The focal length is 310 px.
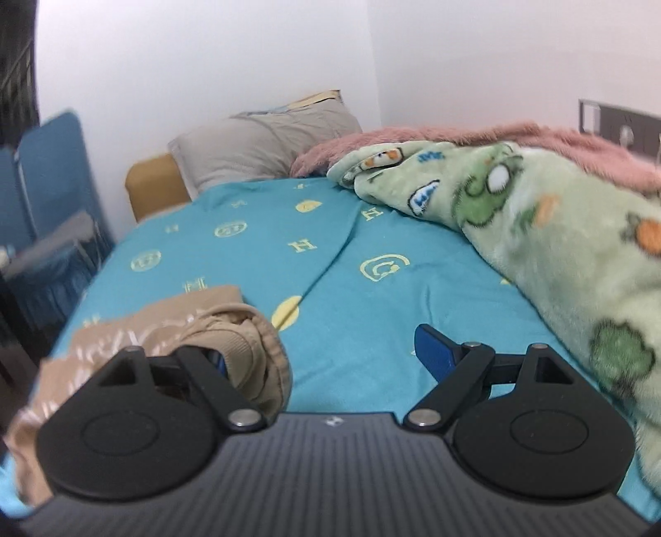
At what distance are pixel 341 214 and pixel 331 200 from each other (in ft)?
0.32

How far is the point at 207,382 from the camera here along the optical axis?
2.68 inches

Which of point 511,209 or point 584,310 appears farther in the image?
point 511,209

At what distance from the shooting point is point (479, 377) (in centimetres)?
7.2

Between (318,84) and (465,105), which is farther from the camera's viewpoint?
(318,84)

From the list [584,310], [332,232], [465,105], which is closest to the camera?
[584,310]

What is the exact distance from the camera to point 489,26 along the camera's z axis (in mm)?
579

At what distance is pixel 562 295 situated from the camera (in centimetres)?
24.4

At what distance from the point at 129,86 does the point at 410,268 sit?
124.8 centimetres

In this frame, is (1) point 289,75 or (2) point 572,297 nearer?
(2) point 572,297

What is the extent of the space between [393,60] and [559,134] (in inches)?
34.82

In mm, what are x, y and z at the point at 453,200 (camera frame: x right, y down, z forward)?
(199, -94, 488)

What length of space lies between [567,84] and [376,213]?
1.833 ft

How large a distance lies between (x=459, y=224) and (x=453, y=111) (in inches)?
23.84

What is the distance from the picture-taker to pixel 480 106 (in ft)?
2.46

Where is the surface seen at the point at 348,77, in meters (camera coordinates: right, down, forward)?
(0.056, -0.779, 1.181)

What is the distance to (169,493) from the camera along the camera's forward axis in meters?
0.03

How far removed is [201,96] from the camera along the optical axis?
1011 mm

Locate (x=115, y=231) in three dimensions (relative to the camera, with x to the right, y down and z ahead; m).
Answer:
(-0.958, -0.108, 1.082)

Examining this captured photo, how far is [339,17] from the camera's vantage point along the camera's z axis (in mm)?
1044

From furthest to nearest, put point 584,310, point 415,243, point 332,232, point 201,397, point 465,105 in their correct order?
1. point 465,105
2. point 332,232
3. point 415,243
4. point 584,310
5. point 201,397

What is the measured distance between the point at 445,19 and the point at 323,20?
580 millimetres

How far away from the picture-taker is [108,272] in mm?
551
